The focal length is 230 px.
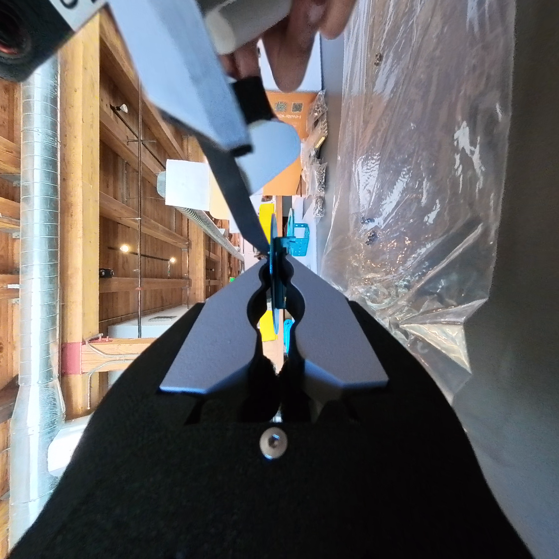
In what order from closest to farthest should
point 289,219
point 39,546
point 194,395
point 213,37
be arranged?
1. point 39,546
2. point 194,395
3. point 213,37
4. point 289,219

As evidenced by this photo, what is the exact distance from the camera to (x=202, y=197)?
129.2 centimetres

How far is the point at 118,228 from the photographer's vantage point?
422.5 cm

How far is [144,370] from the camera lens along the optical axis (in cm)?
6.9

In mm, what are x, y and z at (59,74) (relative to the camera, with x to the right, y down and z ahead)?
(-2122, -1970, 2259)

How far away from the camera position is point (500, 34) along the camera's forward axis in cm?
8.3

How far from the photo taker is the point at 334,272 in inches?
10.35

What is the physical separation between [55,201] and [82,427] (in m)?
2.157

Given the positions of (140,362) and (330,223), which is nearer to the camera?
(140,362)

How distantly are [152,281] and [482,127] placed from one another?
553.1cm

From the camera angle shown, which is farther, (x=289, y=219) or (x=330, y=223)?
(x=289, y=219)

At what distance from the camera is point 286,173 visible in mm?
509

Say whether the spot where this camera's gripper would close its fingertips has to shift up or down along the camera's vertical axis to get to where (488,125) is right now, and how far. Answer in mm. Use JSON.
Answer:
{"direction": "up", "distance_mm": 43}

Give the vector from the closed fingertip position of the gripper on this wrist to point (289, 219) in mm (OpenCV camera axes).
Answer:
(24, -126, 399)

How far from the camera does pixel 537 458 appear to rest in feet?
0.237

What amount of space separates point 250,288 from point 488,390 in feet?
0.326

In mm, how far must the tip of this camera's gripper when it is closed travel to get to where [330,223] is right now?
168

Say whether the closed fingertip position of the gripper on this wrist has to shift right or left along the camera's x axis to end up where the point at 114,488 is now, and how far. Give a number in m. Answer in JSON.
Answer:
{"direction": "left", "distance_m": 0.030}

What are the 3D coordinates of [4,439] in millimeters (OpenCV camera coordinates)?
(-2710, 1579, 2311)

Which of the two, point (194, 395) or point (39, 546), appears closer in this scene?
point (39, 546)

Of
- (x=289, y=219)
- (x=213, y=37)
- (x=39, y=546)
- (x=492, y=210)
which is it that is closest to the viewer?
(x=39, y=546)

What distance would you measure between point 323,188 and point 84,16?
0.255 m

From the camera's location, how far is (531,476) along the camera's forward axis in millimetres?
74

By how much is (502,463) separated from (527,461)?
1.0 centimetres

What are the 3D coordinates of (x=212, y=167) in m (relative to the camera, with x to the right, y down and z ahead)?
(-0.037, -0.063, 0.132)

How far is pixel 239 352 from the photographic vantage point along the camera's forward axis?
7.4cm

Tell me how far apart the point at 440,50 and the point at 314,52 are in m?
0.311
